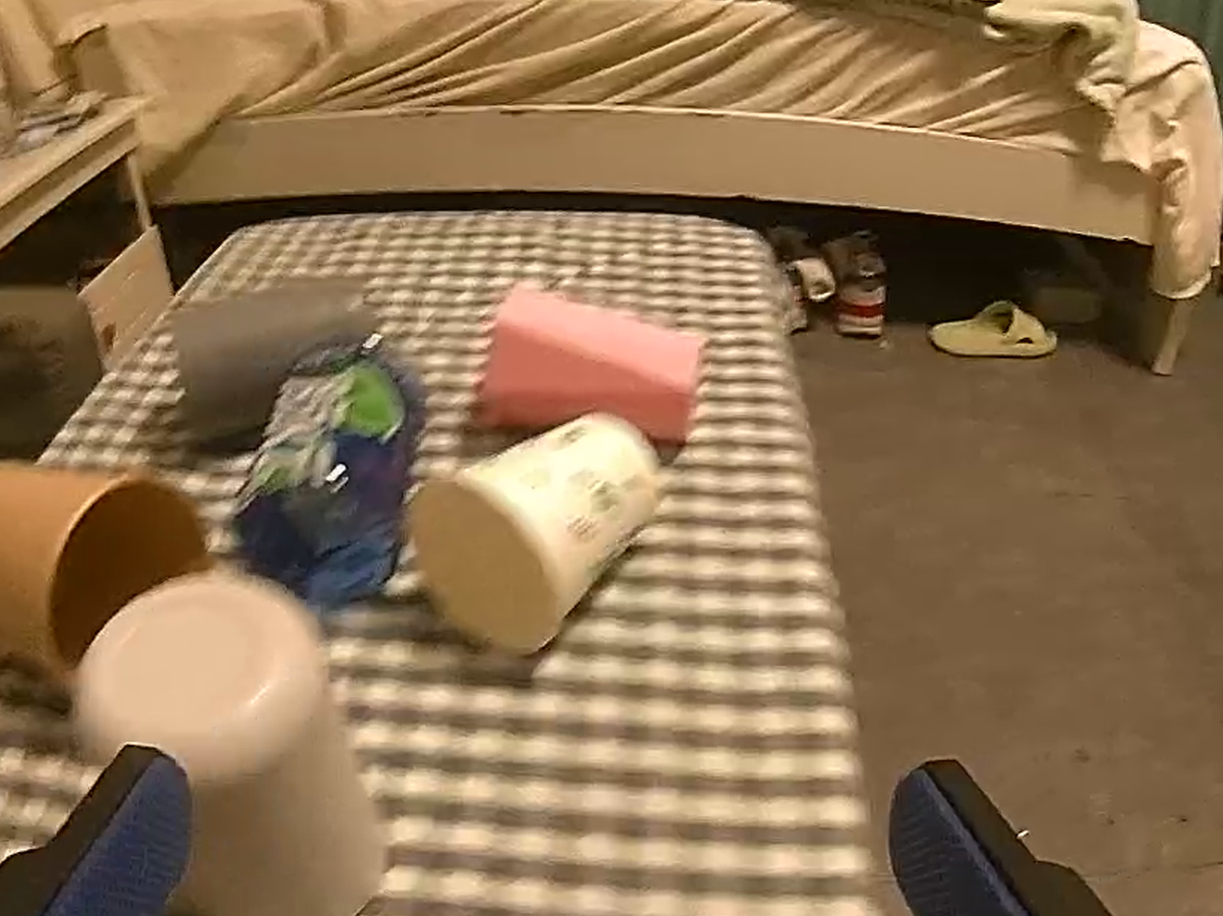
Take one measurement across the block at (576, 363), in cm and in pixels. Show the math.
Real size: about 9.7 cm
Endpoints: (488, 352), (699, 380)
Apparent size = sqrt((699 - 488)^2 + (380 - 352)^2) = 213 px
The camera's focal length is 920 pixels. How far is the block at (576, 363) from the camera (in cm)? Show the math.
Distance = focal length * real size / apparent size = 920 * 9.7 / 213 = 41.9 cm
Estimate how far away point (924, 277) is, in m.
1.60
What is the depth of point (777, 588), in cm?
36.4
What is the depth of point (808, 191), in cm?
131.8
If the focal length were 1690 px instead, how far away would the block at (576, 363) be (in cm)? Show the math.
Distance = focal length * real size / apparent size = 1690 * 9.7 / 213 = 77.0 cm
